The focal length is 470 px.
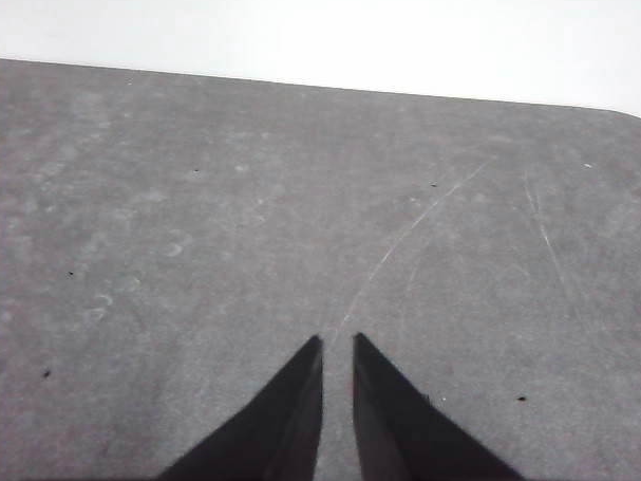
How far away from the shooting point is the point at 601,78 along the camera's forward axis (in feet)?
2.149

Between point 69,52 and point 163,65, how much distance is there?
125mm

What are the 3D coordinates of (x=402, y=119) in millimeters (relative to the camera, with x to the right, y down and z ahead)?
(105, -154, 603)

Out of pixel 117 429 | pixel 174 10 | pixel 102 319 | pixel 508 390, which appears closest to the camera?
pixel 117 429

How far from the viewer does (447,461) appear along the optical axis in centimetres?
6.9

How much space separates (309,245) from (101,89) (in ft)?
1.311

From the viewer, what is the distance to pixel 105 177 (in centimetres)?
41.9

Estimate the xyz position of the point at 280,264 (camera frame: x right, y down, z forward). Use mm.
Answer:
(-28, 17, 337)

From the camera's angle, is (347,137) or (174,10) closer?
(347,137)

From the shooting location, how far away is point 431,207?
422 millimetres

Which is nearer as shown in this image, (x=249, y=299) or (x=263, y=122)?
(x=249, y=299)

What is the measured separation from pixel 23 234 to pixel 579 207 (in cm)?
46.6

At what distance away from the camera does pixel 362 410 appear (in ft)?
0.339

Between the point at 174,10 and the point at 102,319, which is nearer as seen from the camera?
the point at 102,319

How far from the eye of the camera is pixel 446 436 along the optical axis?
0.248 feet

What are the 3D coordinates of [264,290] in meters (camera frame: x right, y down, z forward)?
(-0.037, 0.033, 0.314)

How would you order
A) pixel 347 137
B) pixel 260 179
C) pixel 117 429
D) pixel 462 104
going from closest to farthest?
pixel 117 429, pixel 260 179, pixel 347 137, pixel 462 104

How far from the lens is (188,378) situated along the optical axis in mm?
252

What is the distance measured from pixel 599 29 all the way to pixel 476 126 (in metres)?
0.212

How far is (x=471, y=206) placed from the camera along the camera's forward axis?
16.94 inches

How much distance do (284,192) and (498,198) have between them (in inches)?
8.01

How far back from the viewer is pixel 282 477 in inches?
2.99

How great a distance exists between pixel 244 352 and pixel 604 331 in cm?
23.1
